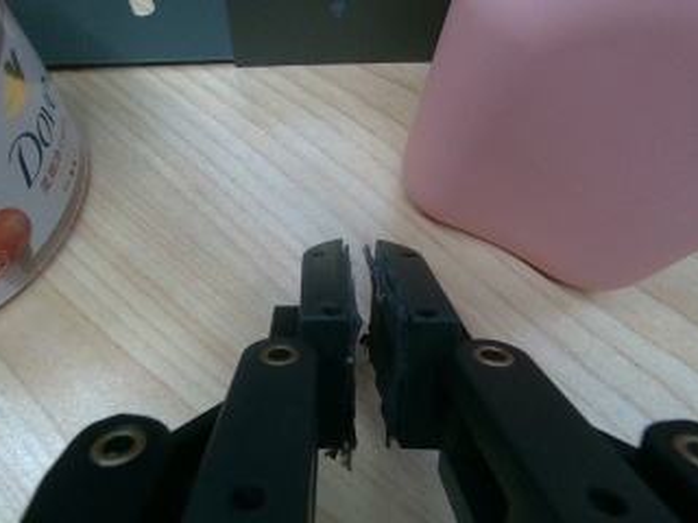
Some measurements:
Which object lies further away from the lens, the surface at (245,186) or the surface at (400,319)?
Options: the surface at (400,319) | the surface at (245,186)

the surface at (245,186)

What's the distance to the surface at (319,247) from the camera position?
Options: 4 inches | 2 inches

4 inches

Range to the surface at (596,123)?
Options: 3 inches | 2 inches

3 inches

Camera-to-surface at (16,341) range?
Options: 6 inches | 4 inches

4 inches

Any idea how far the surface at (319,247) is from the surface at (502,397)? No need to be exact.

2 inches

